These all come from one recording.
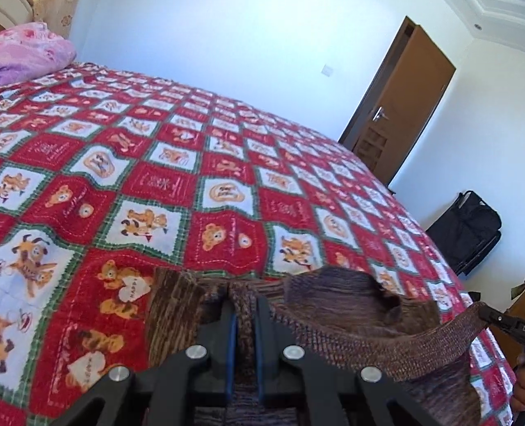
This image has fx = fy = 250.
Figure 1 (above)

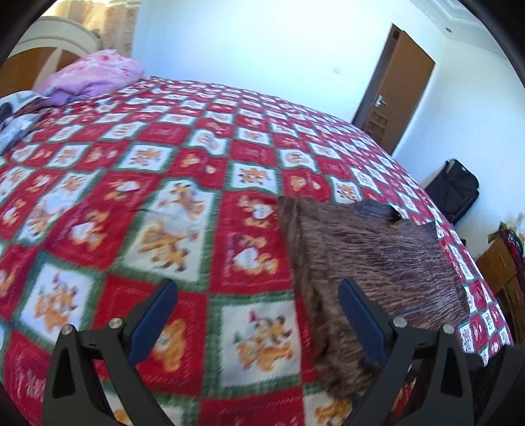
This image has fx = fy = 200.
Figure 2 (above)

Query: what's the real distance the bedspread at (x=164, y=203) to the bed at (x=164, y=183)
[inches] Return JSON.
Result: {"value_in": 1.6}
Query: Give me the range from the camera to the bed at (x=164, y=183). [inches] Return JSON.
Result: {"value_in": 9.7}
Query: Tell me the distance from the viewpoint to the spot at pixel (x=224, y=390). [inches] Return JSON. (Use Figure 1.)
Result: {"value_in": 2.3}
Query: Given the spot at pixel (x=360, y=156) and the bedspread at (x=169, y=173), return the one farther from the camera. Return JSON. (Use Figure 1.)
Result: {"value": "spot at pixel (x=360, y=156)"}
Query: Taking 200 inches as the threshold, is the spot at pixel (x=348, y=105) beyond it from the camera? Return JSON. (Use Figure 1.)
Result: {"value": false}
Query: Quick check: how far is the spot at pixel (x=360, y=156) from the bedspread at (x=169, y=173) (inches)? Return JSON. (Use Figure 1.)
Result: {"value_in": 86.2}
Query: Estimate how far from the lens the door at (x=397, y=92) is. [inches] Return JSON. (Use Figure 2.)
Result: {"value_in": 60.8}
